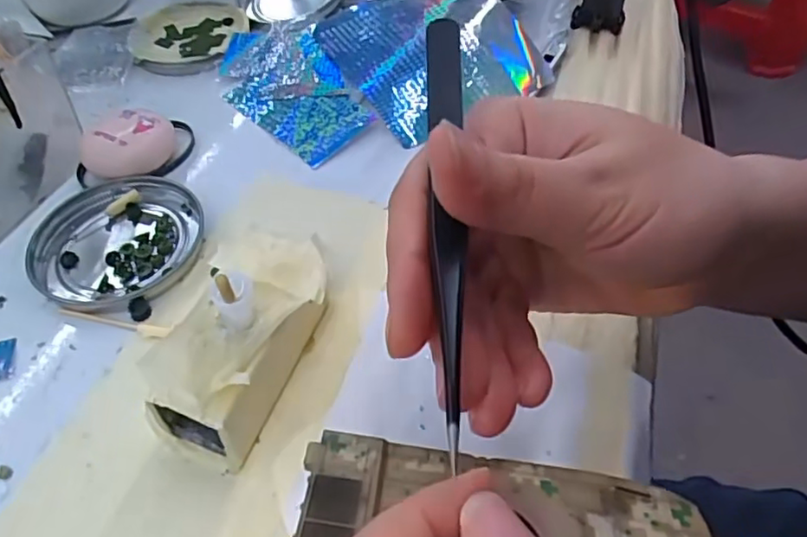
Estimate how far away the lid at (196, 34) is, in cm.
42.6
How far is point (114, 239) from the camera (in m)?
0.290
